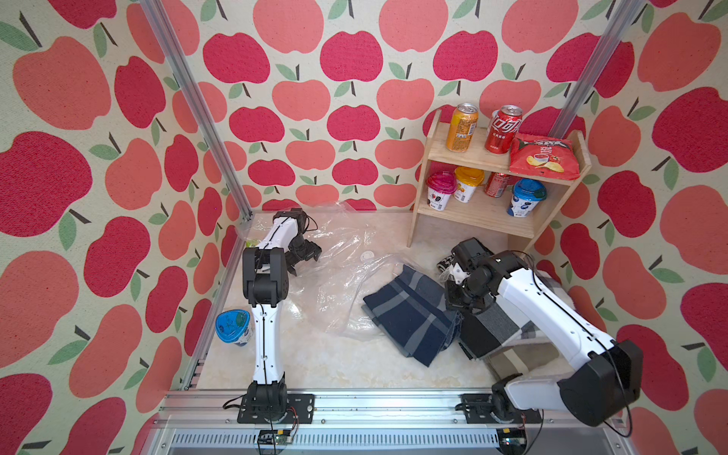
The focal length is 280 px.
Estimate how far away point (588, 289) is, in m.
0.840
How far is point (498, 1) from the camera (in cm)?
72.9
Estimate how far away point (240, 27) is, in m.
0.762
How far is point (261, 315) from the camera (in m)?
0.646
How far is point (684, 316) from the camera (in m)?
0.583
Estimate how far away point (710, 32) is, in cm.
53.8
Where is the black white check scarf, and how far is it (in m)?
(484, 333), 0.810 m
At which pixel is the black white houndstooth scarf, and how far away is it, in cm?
(486, 250), 105.0 cm
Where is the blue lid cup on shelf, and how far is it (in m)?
(527, 193), 0.846 m
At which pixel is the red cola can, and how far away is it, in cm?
(504, 124), 70.9 cm
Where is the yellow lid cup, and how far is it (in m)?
(467, 179), 0.891 m
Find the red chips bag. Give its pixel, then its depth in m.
(543, 157), 0.710 m
